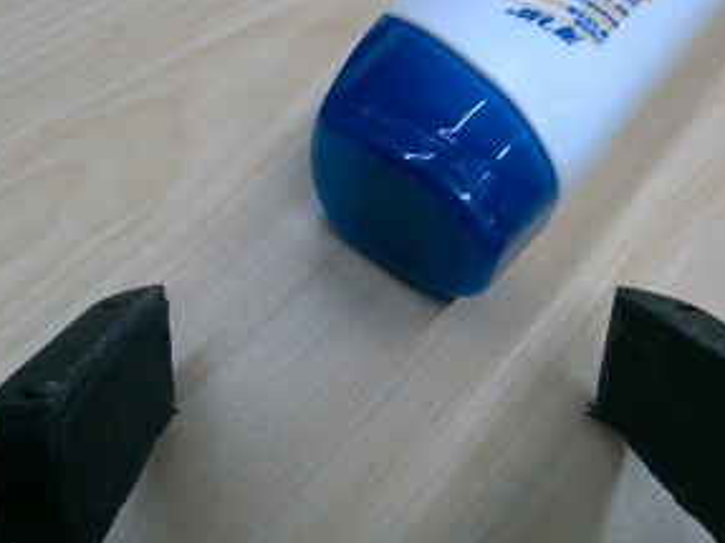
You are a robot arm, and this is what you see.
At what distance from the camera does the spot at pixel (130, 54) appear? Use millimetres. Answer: 147
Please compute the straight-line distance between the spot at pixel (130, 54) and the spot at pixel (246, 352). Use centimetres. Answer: 9.4
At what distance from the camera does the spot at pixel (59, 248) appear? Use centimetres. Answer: 11.7
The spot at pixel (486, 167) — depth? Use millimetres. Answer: 93
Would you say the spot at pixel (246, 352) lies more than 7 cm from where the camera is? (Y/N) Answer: Y
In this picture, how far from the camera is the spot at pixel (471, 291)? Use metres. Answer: 0.104
